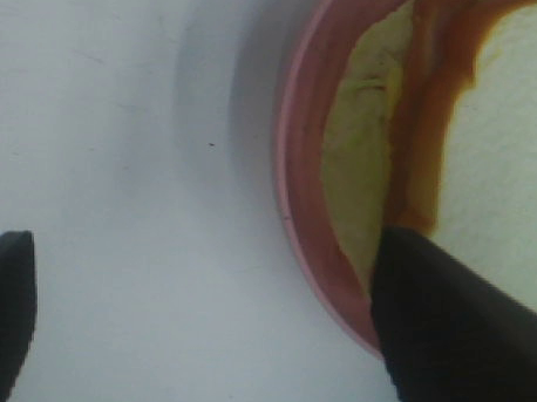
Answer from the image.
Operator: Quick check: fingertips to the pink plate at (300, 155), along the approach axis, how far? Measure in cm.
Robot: 12.5
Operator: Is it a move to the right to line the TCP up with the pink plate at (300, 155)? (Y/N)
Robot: Y
